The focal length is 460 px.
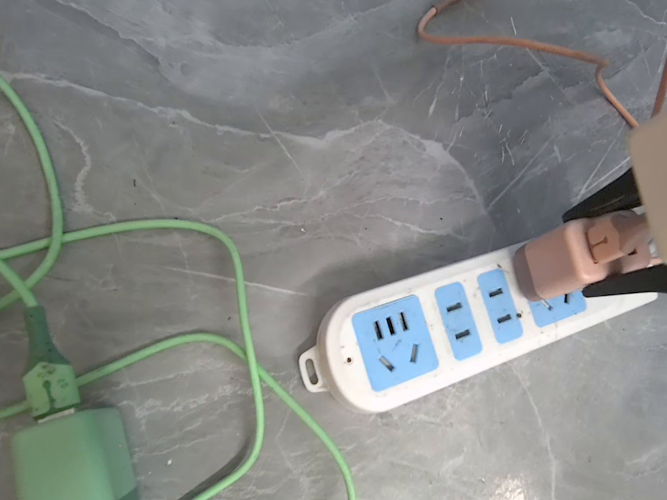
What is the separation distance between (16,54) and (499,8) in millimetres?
264

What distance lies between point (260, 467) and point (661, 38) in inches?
15.05

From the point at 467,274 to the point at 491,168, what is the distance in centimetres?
8.1

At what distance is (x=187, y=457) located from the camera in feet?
0.694

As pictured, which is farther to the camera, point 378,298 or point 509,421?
point 509,421

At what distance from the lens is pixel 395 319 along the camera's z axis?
8.23 inches

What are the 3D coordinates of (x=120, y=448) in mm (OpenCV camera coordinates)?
(-82, 74, 194)

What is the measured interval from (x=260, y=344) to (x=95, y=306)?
7.1 cm

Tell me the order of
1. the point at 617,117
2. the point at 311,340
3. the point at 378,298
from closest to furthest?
1. the point at 378,298
2. the point at 311,340
3. the point at 617,117

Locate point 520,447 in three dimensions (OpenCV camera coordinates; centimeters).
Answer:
(10.2, 10.1, 23.3)

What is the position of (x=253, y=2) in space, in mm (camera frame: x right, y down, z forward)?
(-40, -124, 270)

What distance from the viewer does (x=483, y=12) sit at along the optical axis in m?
0.296

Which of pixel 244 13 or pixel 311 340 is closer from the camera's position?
pixel 311 340

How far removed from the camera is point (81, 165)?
0.773 ft

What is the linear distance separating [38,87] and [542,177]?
265 mm

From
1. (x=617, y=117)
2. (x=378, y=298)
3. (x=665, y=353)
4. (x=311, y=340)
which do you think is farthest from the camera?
(x=617, y=117)

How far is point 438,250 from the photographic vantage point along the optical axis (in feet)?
0.828

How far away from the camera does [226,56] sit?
259 millimetres

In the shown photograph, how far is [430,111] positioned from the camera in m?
0.272

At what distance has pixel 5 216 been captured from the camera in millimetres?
225

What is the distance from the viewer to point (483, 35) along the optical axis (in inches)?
11.46

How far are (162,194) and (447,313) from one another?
145 mm

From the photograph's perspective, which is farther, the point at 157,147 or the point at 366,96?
the point at 366,96
